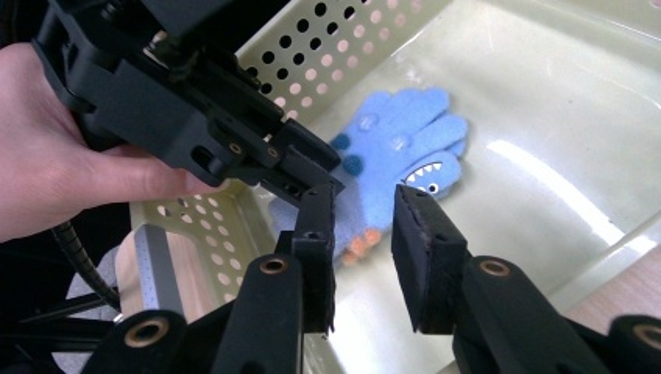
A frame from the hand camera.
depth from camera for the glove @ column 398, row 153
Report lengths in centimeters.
The camera is 20.2 centimeters from the glove @ column 398, row 153.
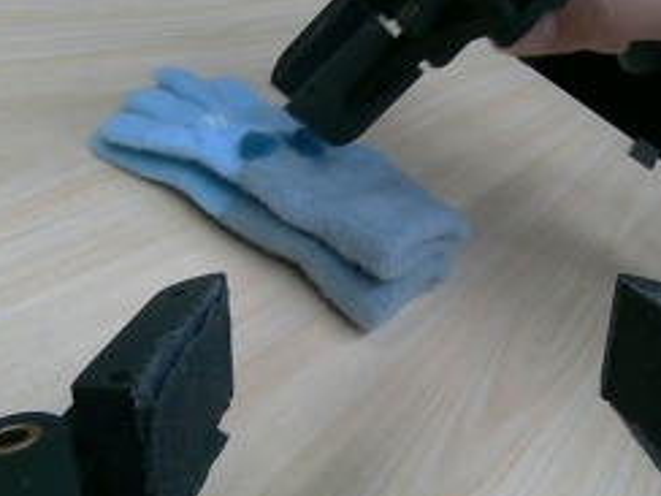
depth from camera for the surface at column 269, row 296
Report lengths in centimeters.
The camera is 19.5 centimeters from the surface at column 269, row 296.
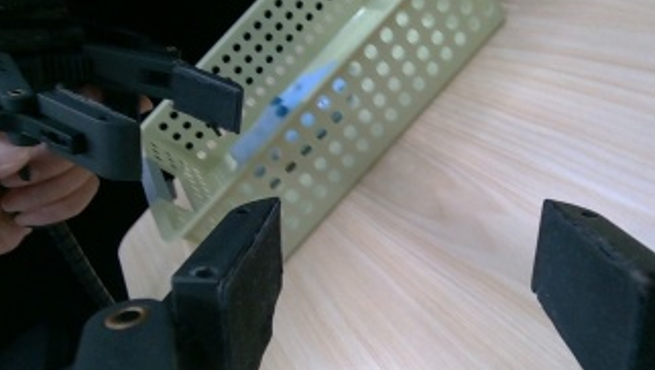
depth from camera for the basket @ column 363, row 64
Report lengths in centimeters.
The camera is 28.6 centimeters from the basket @ column 363, row 64.
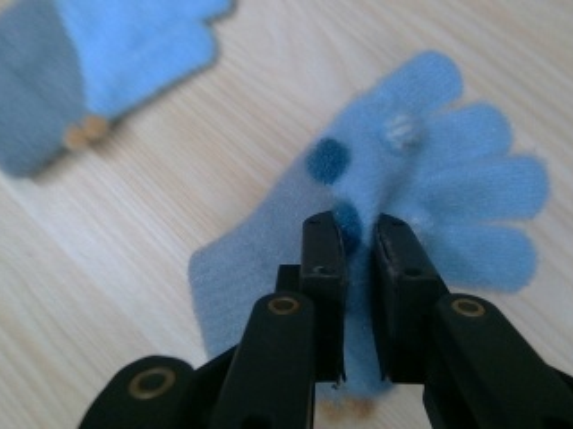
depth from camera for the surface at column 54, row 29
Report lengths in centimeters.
The camera is 17.5 centimeters from the surface at column 54, row 29.
